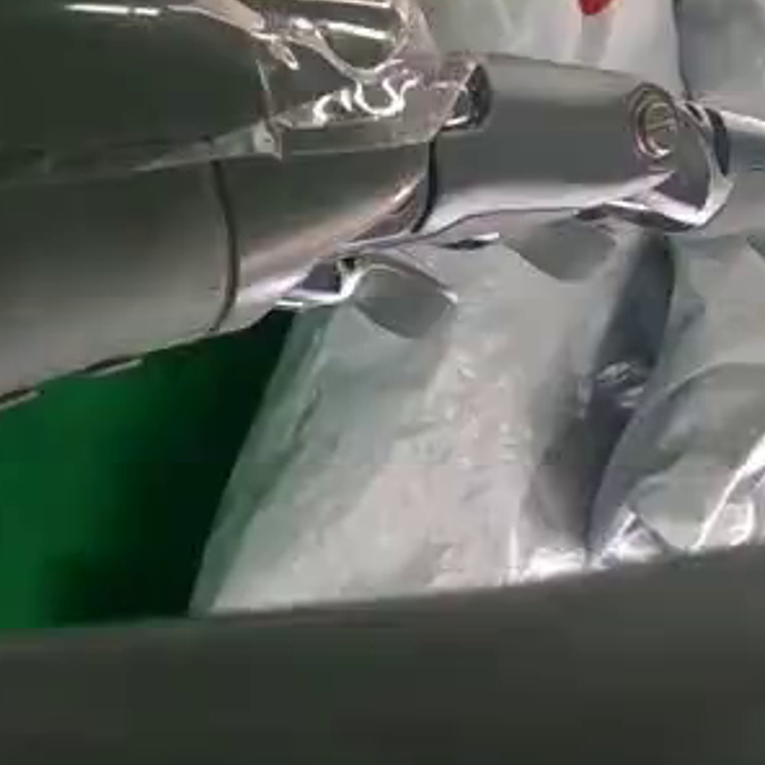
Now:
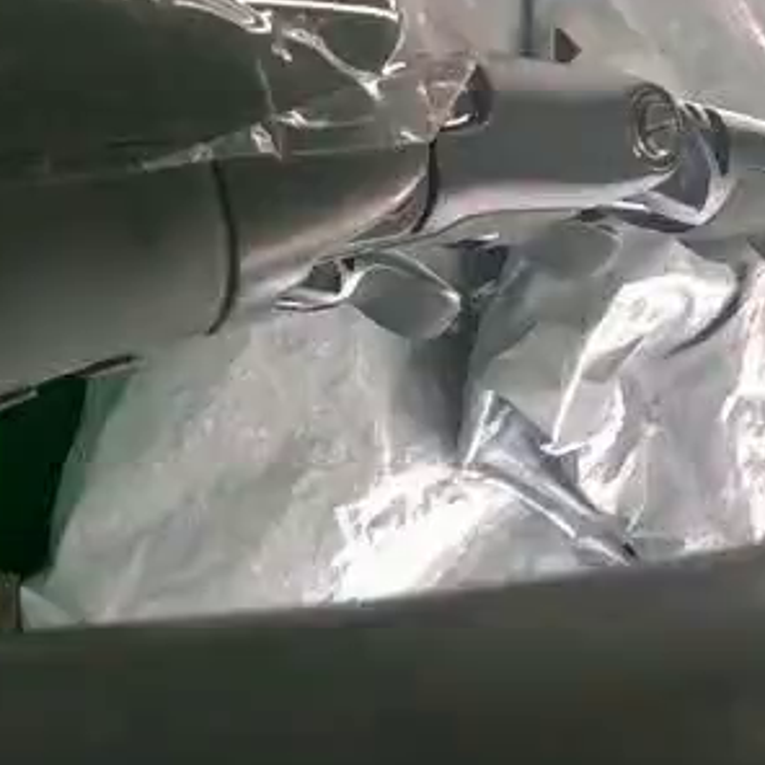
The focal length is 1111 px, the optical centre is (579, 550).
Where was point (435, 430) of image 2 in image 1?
[565, 524]
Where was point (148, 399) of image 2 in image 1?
[299, 495]
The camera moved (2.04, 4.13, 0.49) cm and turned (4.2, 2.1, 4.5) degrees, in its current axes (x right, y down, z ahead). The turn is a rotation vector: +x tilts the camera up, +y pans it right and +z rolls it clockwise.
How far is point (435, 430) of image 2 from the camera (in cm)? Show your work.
Same point in image 1: (565, 524)
Lens distortion: small
With the camera's turn undone = (565, 524) rotated by (-4.2, -2.1, -4.5) degrees = (525, 608)
Shift in y = 608 − 430 = 178 px
Pixels from centre = 608 − 550 = 58 px
Depth = (focal length × move down − pixels from centre × move ahead) / shift = (1111 × 4.13 − 58 × 0.49) / 178 = (4588.43 − 28.42) / 178 = 4560.01 / 178 = 25.6 cm
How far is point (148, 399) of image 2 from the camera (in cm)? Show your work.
Same point in image 1: (299, 495)
Lens distortion: small
With the camera's turn undone = (299, 495) rotated by (-4.2, -2.1, -4.5) degrees = (255, 600)
Shift in y = 600 − 399 = 201 px
Pixels from centre = 600 − 550 = 50 px
Depth = (focal length × move down − pixels from centre × move ahead) / shift = (1111 × 4.13 − 50 × 0.49) / 201 = (4588.43 − 24.5) / 201 = 4563.93 / 201 = 22.7 cm
